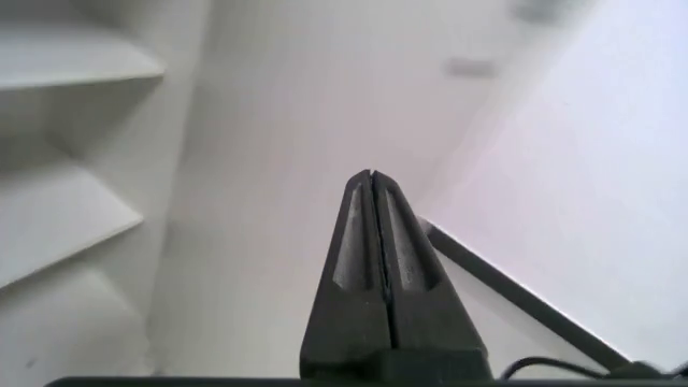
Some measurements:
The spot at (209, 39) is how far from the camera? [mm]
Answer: Approximately 278 mm
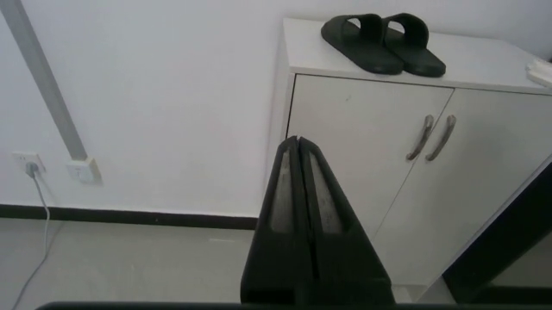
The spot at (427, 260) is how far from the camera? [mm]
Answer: Approximately 608 mm
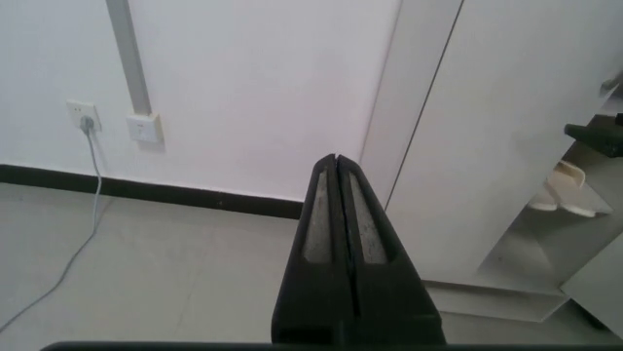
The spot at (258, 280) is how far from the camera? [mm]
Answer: Approximately 673 mm
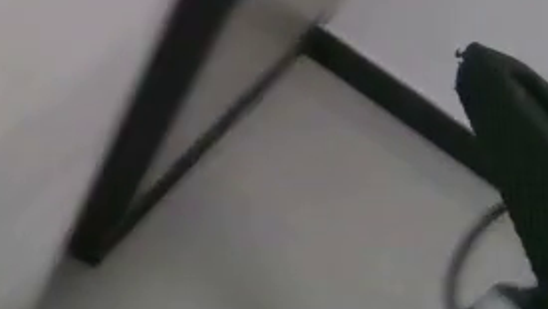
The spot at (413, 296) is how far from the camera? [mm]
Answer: Approximately 1111 mm
